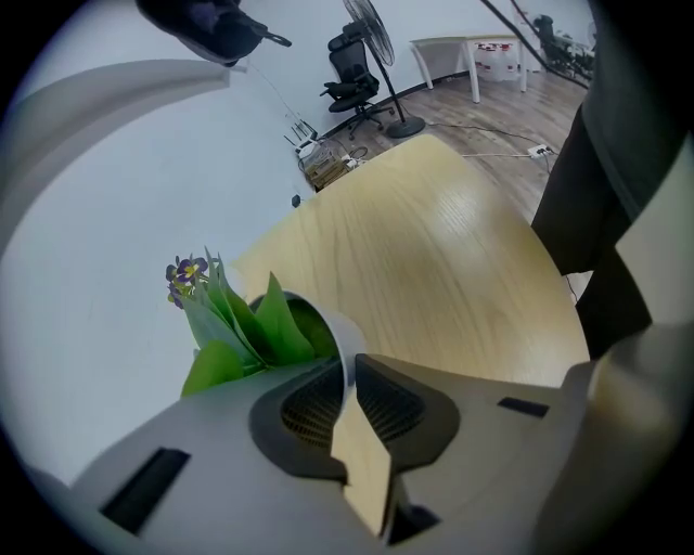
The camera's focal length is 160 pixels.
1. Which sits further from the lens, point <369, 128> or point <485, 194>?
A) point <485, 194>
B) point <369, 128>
B) point <369, 128>
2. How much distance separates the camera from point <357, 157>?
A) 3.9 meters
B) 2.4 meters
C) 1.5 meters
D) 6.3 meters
C) 1.5 meters
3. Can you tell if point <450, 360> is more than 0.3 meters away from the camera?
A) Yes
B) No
B) No
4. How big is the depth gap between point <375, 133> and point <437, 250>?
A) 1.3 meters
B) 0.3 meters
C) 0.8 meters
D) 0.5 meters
A) 1.3 meters
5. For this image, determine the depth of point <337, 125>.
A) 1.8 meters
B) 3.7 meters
A) 1.8 meters
